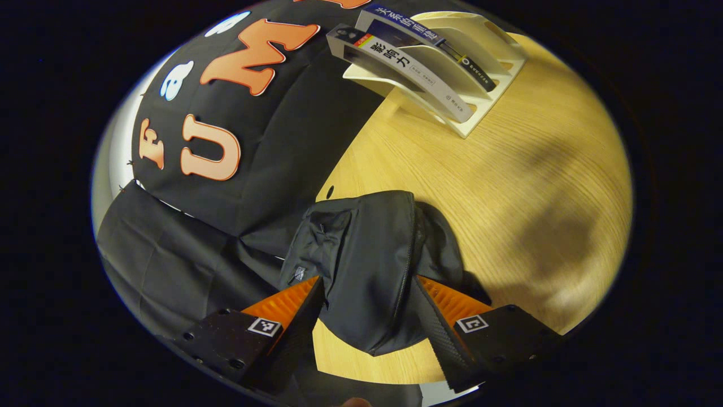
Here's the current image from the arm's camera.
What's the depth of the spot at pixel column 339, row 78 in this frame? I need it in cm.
47.3

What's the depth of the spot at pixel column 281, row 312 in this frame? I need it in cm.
8.1

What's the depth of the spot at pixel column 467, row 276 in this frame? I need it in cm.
15.0

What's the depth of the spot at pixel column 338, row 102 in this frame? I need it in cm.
54.6

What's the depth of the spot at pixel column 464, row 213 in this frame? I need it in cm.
18.8

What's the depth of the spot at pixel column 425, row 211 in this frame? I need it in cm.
21.4

